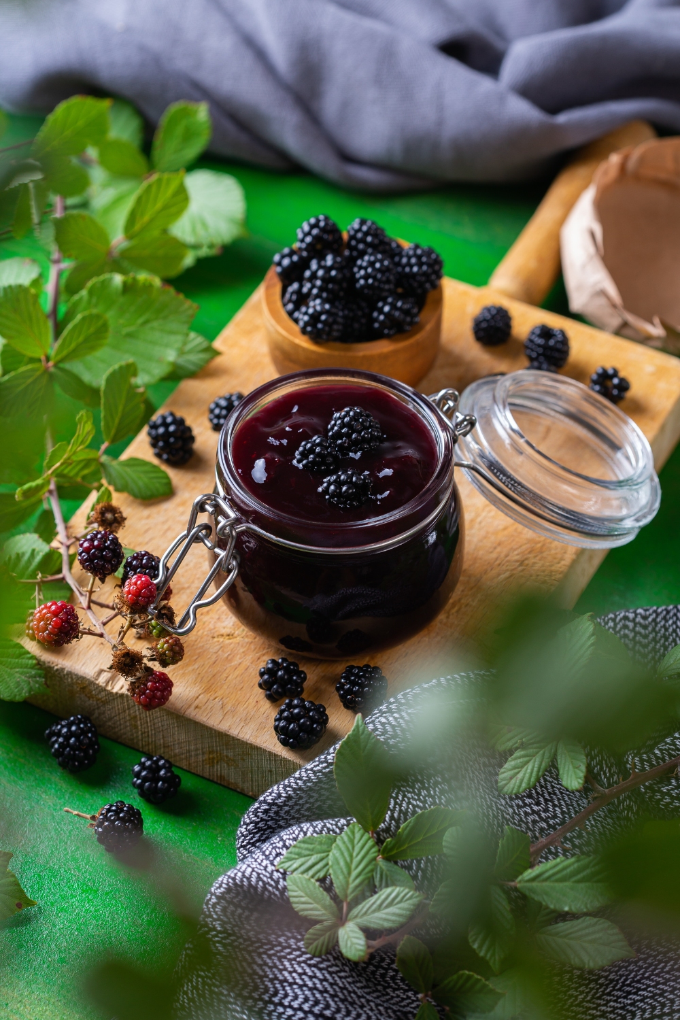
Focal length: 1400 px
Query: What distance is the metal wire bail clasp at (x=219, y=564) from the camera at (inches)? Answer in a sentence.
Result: I'd say 19.4 in.
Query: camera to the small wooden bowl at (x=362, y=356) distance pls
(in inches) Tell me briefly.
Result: 23.8 in, roughly.
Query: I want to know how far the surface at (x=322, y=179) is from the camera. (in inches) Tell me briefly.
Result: Estimated at 32.3 in.
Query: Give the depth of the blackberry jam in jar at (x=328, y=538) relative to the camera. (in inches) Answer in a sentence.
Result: It's roughly 18.7 in from the lens.
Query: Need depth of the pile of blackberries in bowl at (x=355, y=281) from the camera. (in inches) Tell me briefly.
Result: About 24.2 in from the camera.
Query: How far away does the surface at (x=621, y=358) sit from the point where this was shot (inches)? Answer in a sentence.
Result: It's about 26.6 in away.
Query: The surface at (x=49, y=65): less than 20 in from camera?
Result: nope
